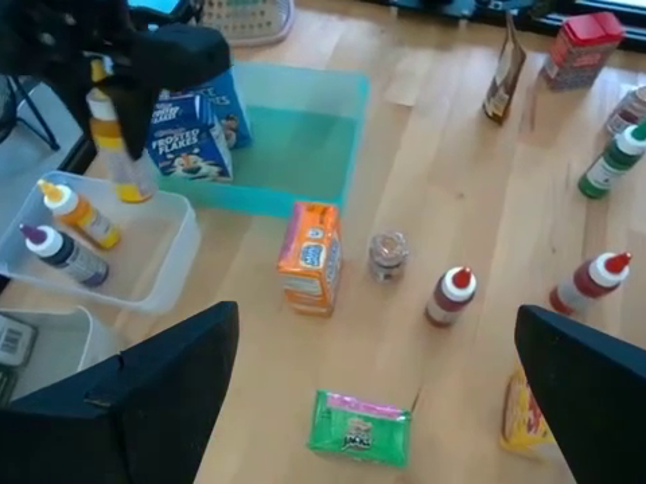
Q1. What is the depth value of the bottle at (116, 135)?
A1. Approximately 13.2 inches.

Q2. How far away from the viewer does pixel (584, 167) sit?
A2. Approximately 20.8 inches.

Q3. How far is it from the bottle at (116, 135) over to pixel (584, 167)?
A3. Approximately 20.4 inches.

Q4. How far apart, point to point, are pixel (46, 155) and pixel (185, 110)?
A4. Approximately 60.6 inches.

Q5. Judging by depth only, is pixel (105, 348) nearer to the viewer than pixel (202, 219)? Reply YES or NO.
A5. YES.

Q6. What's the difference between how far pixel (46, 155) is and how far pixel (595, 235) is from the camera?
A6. Approximately 46.4 inches.

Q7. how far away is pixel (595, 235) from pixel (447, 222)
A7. Approximately 6.6 inches.

